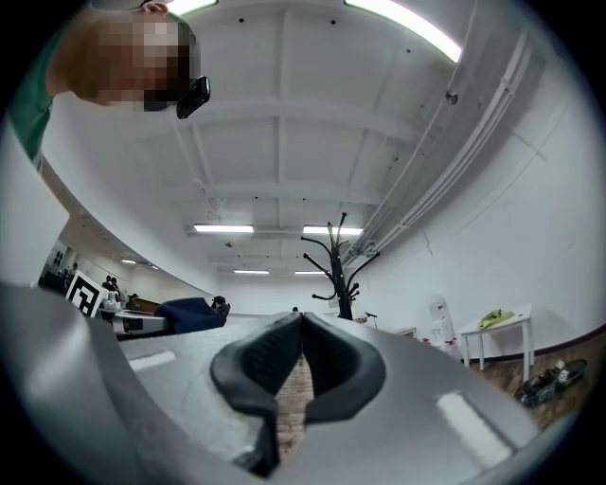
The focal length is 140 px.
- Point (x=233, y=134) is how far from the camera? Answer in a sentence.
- Its depth is about 202 cm.
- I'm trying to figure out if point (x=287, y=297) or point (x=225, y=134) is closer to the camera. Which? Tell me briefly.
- Point (x=225, y=134), it seems.
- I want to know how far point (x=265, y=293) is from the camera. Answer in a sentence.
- The camera is 560 cm from point (x=265, y=293).
